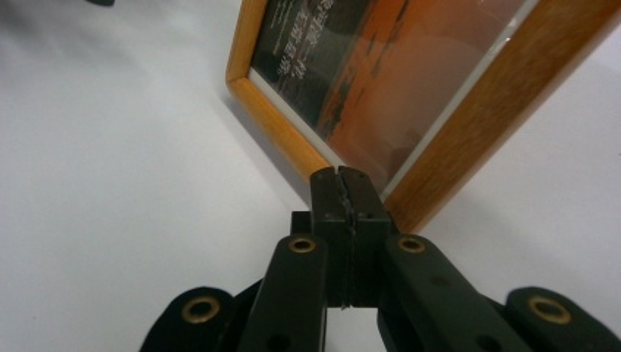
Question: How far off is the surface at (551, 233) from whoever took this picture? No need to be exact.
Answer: 13 cm

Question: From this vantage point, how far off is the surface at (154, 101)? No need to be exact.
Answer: 17 cm

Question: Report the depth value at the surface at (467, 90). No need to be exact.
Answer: 7 cm

